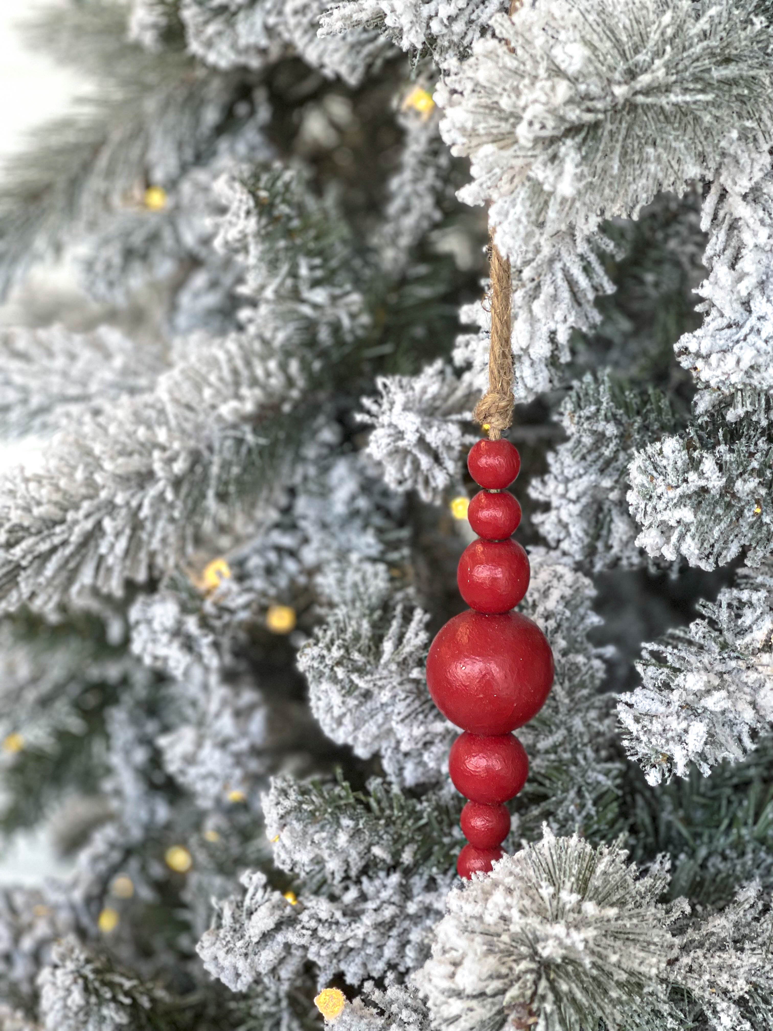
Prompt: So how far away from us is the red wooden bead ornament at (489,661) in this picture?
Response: 37.0 cm.

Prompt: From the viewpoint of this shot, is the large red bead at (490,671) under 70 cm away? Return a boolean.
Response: True

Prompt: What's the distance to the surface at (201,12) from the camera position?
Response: 46.9 cm.

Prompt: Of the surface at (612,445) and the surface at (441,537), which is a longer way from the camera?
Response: The surface at (441,537).

